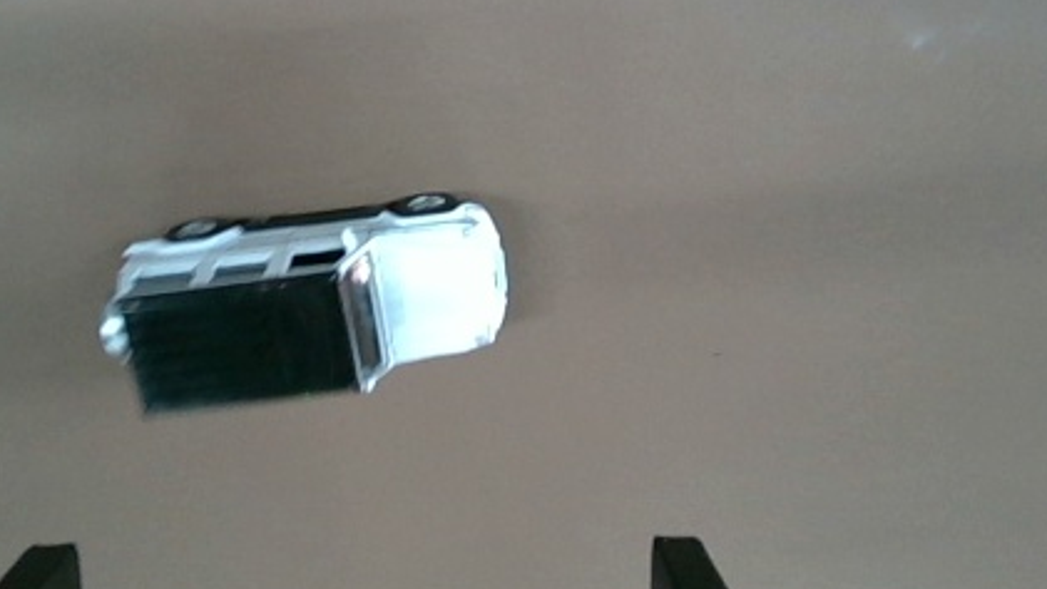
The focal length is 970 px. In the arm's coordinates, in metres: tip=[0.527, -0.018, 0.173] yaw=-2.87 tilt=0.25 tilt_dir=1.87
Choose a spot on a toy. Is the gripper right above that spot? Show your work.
Toy: pixel (309, 314)
Going straight down, the gripper lands at: (394, 243)
Gap right in the image ≈ -0.024 m
Gap up in the image ≈ -0.012 m
Image right, in the arm's axes = (cos(yaw), sin(yaw)) = (cos(-2.87), sin(-2.87)) = (-0.963, -0.268)
Image up, in the arm's axes = (-sin(yaw), cos(yaw)) = (0.268, -0.963)
Move = gap right × image right + gap up × image up = -0.024 × (-0.963, -0.268) + (-0.012) × (0.268, -0.963) = (0.020, 0.018) m
Goal = tip + move = (0.527, -0.018) + (0.020, 0.018) = (0.547, 0.000) m
Length of the move = √(0.020² + 0.018²) = 0.027 m
Lined up (within 0.02 m)? 0.027 ≥ 0.02, so no
